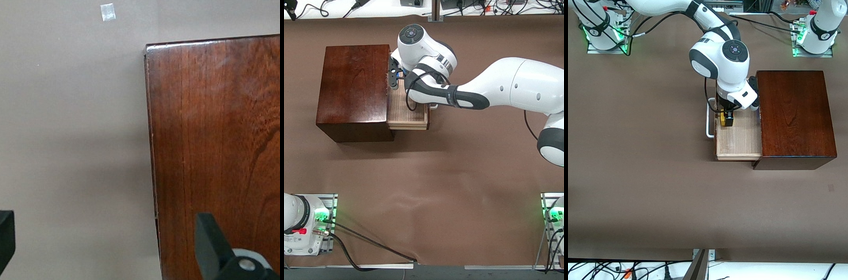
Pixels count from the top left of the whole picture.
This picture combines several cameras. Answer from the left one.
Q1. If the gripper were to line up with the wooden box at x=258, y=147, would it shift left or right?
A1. right

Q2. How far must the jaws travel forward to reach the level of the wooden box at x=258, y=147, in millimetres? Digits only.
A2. 220

